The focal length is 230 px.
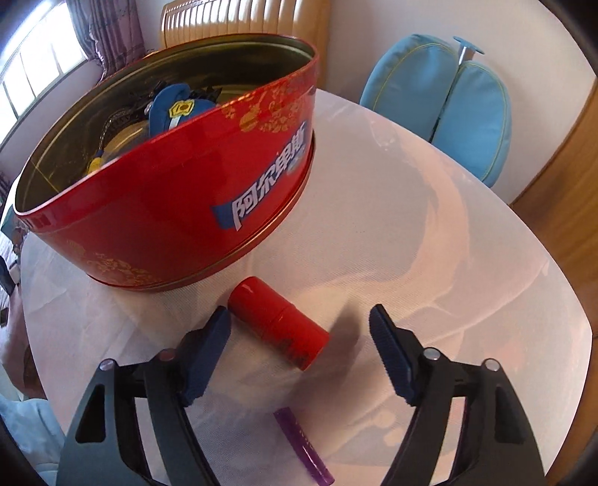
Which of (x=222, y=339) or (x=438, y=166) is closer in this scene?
(x=222, y=339)

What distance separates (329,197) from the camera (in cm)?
17.1

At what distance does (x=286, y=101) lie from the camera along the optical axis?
0.282 ft

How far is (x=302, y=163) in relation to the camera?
150mm

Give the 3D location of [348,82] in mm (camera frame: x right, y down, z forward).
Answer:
(228, -801, 874)

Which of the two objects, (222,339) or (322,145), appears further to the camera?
(322,145)

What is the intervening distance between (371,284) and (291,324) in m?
0.06

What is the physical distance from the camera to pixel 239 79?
0.21 metres

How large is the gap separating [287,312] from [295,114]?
0.323 ft

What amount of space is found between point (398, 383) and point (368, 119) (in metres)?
0.26

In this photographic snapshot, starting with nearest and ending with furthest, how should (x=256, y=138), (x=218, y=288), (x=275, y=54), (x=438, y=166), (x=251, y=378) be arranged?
1. (x=256, y=138)
2. (x=251, y=378)
3. (x=218, y=288)
4. (x=275, y=54)
5. (x=438, y=166)

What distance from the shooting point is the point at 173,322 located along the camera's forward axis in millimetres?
126

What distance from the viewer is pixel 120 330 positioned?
0.12m

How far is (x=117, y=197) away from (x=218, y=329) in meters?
0.07

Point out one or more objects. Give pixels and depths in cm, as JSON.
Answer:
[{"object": "red cylinder", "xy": [279, 323], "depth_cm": 10.6}]

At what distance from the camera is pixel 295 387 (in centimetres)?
11.3

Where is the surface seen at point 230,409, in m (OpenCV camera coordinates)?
(-0.041, 0.093, 0.104)

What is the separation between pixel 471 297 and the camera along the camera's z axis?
136 millimetres
